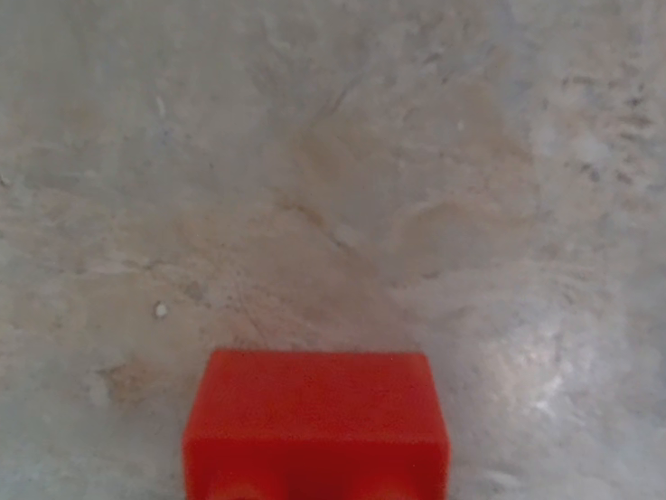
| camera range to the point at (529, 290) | 83 mm |
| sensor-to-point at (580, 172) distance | 78 mm |
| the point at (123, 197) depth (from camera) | 78 mm |
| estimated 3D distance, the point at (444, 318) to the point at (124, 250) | 44 mm |
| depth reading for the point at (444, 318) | 84 mm |
